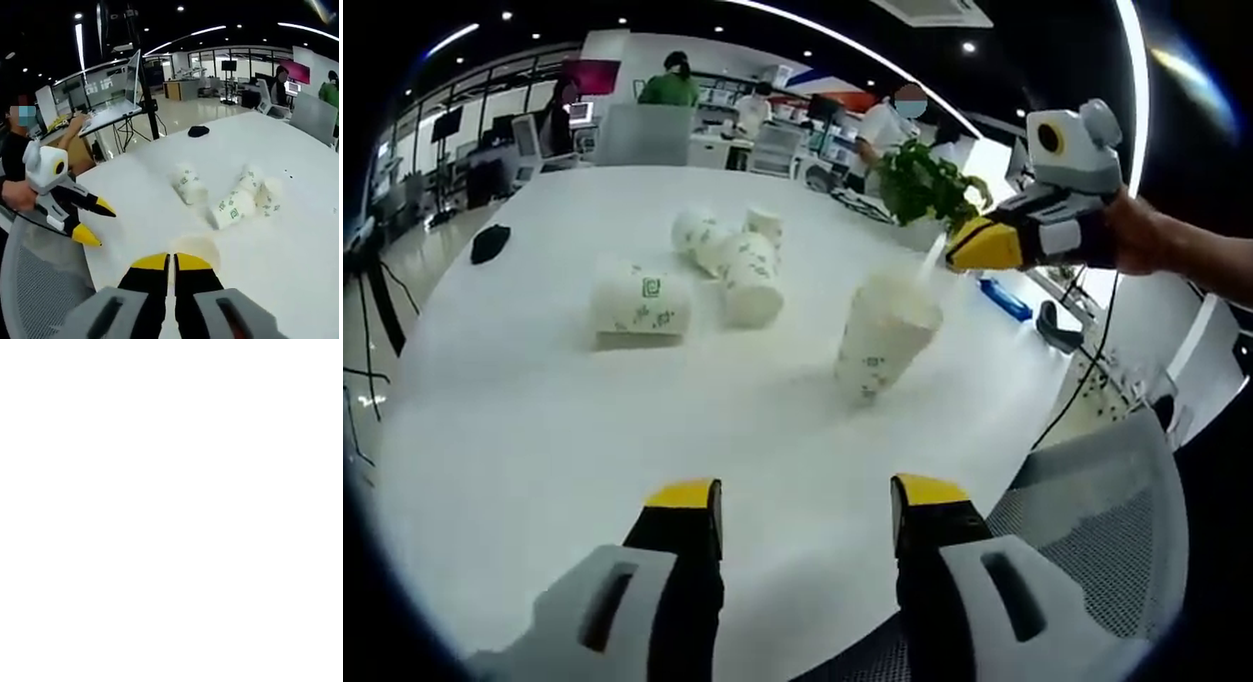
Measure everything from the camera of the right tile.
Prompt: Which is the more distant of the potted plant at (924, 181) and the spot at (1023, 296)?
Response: spot at (1023, 296)

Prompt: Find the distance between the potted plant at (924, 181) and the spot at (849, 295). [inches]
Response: 18.1

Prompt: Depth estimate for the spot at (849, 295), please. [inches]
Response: 17.1

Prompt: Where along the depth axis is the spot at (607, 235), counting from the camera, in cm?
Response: 37.8

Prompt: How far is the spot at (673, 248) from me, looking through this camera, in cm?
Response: 39.5

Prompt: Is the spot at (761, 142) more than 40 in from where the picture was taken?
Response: yes

